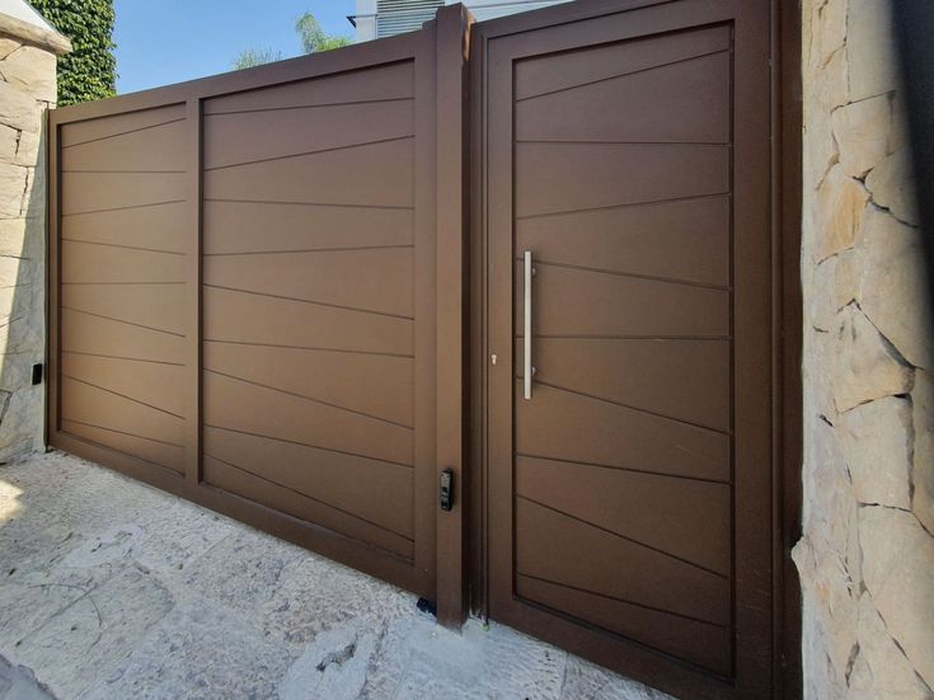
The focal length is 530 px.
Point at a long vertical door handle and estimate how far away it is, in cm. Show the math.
Pixel: (527, 327)
Edges: (526, 400), (529, 250)
Size in pixels = sqrt((529 - 526)^2 + (400 - 250)^2) = 150 px
Actual size ≈ 52.8 cm
Distance = focal length * actual size / size in pixels = 530 * 52.8 / 150 = 186.6 cm
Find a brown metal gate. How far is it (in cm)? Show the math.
Pixel: (258, 297)
Edges: (233, 74), (304, 541)
Size in pixels = sqrt((304 - 233)^2 + (541 - 74)^2) = 472 px
Actual size ≈ 221.3 cm
Distance = focal length * actual size / size in pixels = 530 * 221.3 / 472 = 248.5 cm
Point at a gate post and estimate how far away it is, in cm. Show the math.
Pixel: (192, 297)
Edges: (192, 95), (192, 484)
Size in pixels = 484 - 95 = 389 px
Actual size ≈ 197.2 cm
Distance = focal length * actual size / size in pixels = 530 * 197.2 / 389 = 268.7 cm
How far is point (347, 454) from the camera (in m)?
2.260
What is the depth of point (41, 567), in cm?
218.0
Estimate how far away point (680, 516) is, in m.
1.699
